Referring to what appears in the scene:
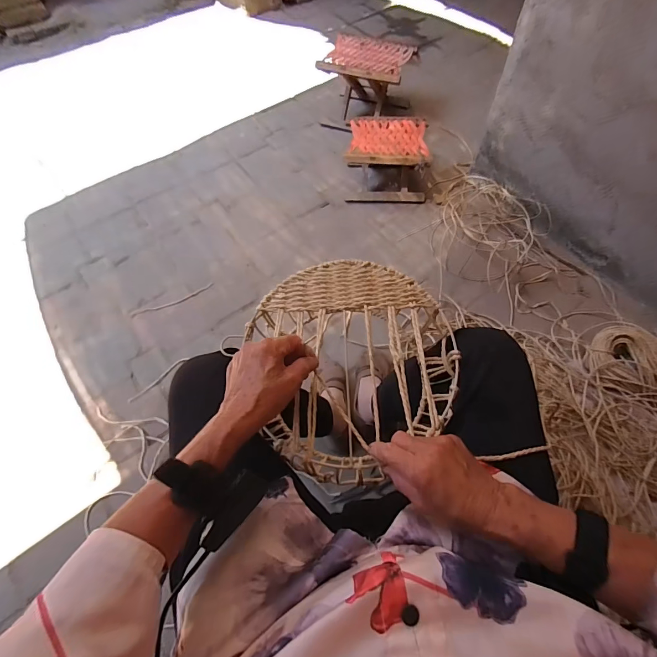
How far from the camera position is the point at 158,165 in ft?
4.754

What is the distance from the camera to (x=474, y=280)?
111.3cm

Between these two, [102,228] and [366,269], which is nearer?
[366,269]

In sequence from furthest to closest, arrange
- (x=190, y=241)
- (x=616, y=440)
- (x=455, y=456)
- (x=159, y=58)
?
(x=159, y=58) → (x=190, y=241) → (x=616, y=440) → (x=455, y=456)

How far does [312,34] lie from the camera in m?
2.025

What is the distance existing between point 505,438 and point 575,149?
993 mm

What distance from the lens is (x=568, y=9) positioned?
2.690 ft

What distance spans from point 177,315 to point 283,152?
0.796 m

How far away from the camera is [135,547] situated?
27.3cm

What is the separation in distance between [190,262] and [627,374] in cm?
130.4

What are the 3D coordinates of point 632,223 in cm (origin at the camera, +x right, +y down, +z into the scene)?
(86.3, -29.8, 96.5)

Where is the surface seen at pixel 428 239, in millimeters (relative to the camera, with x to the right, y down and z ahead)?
(343, -299, 1196)

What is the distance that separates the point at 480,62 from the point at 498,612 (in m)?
2.283

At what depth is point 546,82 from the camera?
946 mm

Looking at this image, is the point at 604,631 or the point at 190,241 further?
the point at 190,241

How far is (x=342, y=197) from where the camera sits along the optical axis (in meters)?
1.316

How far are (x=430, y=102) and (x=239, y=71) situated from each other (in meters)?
0.960

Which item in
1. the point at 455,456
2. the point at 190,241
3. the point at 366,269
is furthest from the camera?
the point at 190,241

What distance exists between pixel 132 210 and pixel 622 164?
59.24 inches

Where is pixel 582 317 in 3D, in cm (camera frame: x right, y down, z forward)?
(79.8, -3.4, 107.8)

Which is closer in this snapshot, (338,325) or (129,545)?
(129,545)

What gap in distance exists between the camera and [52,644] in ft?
0.758

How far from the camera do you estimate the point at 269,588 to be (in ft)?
1.129
